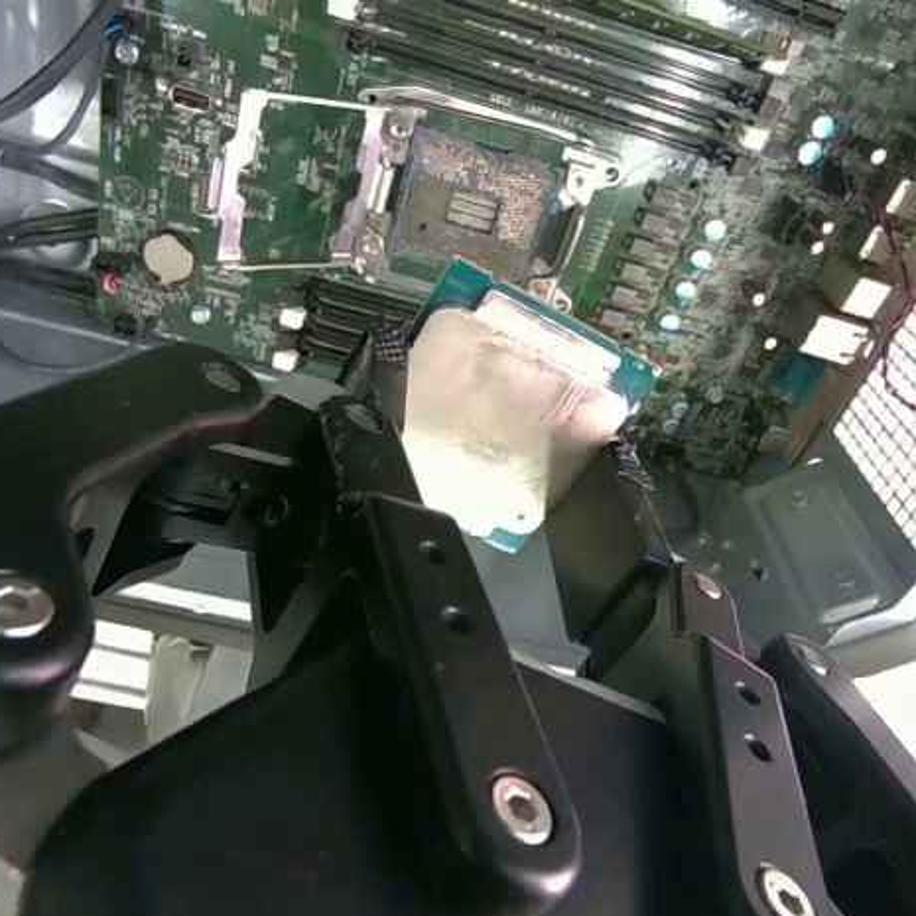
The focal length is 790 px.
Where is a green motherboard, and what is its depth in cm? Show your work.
Pixel: (653, 166)
Edge pixels: (101, 238), (851, 238)
Size in pixels = 851 - 101 = 750 px
Physical size ~ 29.9 cm
Depth = focal length * physical size / size in pixels = 790 * 29.9 / 750 = 31.5 cm
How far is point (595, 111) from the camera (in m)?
0.282
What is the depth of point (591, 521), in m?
0.145
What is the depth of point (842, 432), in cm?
31.1
